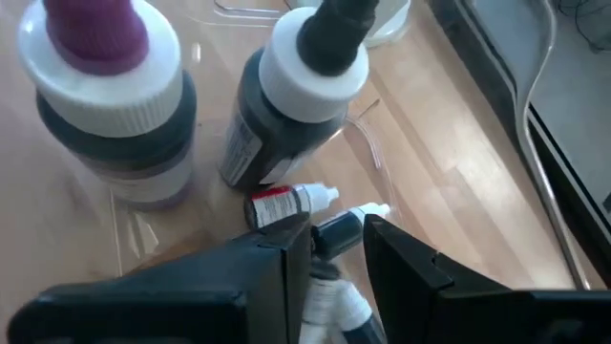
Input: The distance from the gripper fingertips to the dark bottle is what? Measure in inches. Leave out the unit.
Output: 2.0
